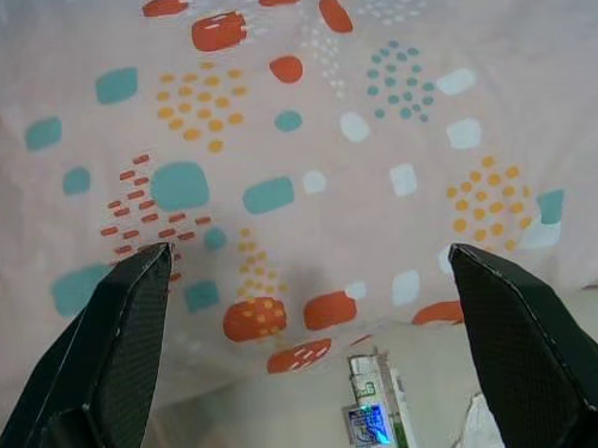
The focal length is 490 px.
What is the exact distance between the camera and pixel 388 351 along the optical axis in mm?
371

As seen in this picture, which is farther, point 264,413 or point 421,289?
point 264,413

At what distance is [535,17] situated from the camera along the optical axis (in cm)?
36.6

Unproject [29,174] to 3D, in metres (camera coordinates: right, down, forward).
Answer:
(-0.153, -0.028, 0.268)

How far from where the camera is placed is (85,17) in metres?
0.31

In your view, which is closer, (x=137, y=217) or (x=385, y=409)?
(x=137, y=217)

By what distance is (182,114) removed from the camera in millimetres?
269

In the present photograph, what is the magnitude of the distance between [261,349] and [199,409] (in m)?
0.09

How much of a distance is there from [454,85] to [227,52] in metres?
0.15

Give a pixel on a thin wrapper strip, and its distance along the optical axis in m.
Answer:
(376,423), 0.340 m

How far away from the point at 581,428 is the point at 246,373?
0.25 meters

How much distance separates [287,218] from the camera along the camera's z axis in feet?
0.89

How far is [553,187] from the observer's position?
12.37 inches

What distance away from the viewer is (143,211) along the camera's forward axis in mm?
260

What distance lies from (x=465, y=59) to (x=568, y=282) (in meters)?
0.16

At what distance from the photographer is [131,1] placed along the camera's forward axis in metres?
0.31

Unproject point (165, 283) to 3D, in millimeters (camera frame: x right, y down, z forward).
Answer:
(-31, 14, 112)

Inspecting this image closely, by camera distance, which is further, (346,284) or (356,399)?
(356,399)
